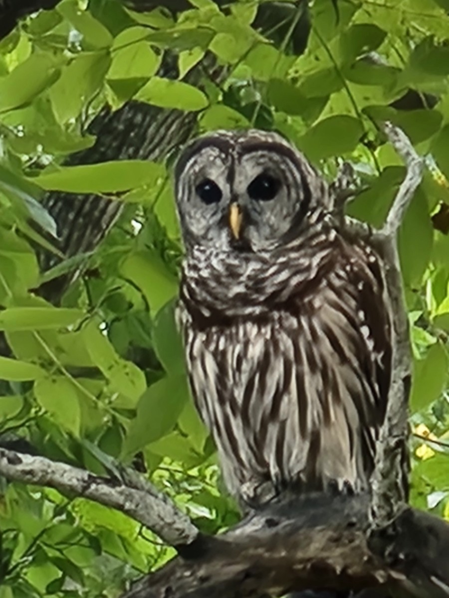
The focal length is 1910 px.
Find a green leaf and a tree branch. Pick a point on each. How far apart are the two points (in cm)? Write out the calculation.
Green leaf: pixel (102, 176), depth: about 175.1 cm
Tree branch: pixel (401, 347), depth: about 157.6 cm
Difference across the image: about 29.9 cm
Depth difference = 175.1 - 157.6 = 17.5 cm
Straight-line distance = sqrt(difference across the image^2 + depth difference^2) = sqrt(29.9^2 + 17.5^2) = 34.6 cm
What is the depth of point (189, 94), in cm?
187.9
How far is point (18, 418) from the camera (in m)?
2.00
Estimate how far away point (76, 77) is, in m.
1.90
